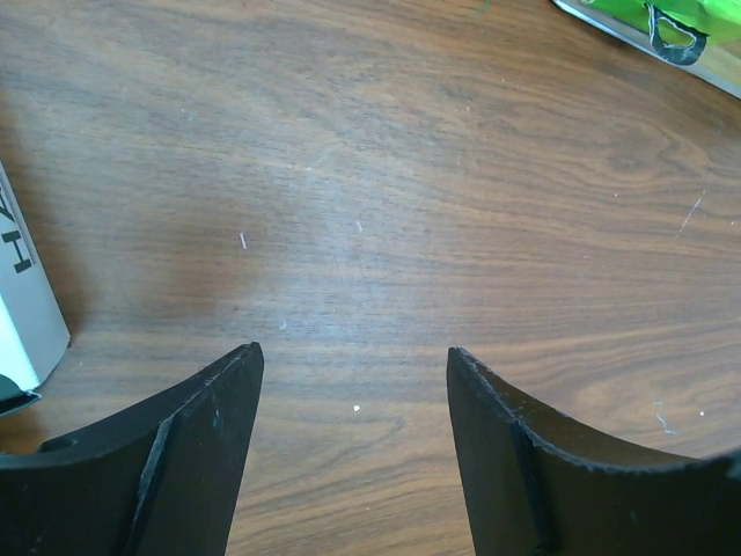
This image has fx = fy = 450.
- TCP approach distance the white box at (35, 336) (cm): 0.6
